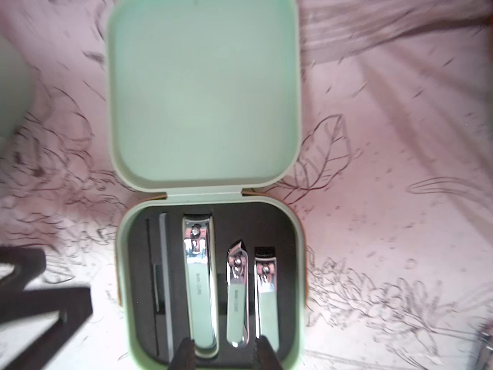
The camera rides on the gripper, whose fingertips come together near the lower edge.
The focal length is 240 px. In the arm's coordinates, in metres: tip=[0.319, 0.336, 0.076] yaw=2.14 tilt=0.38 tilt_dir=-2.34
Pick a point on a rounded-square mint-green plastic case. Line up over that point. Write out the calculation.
Rounded-square mint-green plastic case: at (204, 59)
Going straight down, the gripper lands at: (233, 294)
Gap right in the picture ~ -0.019 m
Gap up in the picture ~ 0.130 m
Picture right, in the arm's axes = (cos(yaw), sin(yaw)) = (cos(2.14), sin(2.14)) = (-0.539, 0.842)
Picture up, in the arm's axes = (-sin(yaw), cos(yaw)) = (-0.842, -0.539)
Move = gap right * picture right + gap up * picture up = -0.019 * (-0.539, 0.842) + 0.130 * (-0.842, -0.539) = (-0.099, -0.086) m
Target = tip + move = (0.319, 0.336) + (-0.099, -0.086) = (0.220, 0.250) m
Length of the move = sqrt((-0.099)**2 + (-0.086)**2) = 0.131 m
Lined up before moving (within 0.02 m)? 0.131 >= 0.02, so no
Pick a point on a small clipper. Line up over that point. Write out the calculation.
Small clipper: at (201, 289)
Going straight down, the gripper lands at: (233, 294)
Gap right in the picture ~ -0.019 m
Gap up in the picture ~ 0.003 m
Picture right, in the arm's axes = (cos(yaw), sin(yaw)) = (cos(2.14), sin(2.14)) = (-0.539, 0.842)
Picture up, in the arm's axes = (-sin(yaw), cos(yaw)) = (-0.842, -0.539)
Move = gap right * picture right + gap up * picture up = -0.019 * (-0.539, 0.842) + 0.003 * (-0.842, -0.539) = (0.008, -0.018) m
Target = tip + move = (0.319, 0.336) + (0.008, -0.018) = (0.327, 0.318) m
Length of the move = sqrt(0.008**2 + (-0.018)**2) = 0.01970 m
Lined up before moving (within 0.02 m)? 0.01970 < 0.02, so yes
